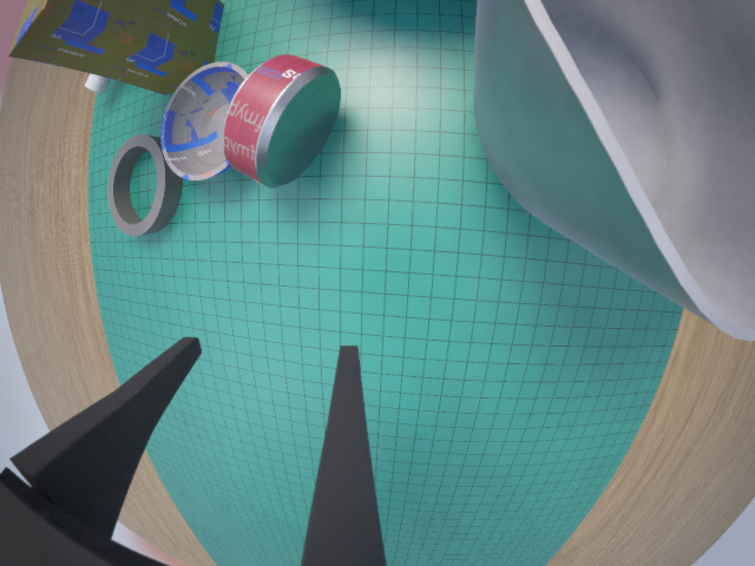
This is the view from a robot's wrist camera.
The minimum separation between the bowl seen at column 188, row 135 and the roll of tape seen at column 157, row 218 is 1.5 centimeters.
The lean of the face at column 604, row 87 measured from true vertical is 90°.
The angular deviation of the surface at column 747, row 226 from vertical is 5°.
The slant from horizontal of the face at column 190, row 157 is 54°.
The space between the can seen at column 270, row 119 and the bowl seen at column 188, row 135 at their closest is 0.7 centimeters.
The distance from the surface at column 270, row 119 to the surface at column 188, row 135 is 14.1 centimeters.
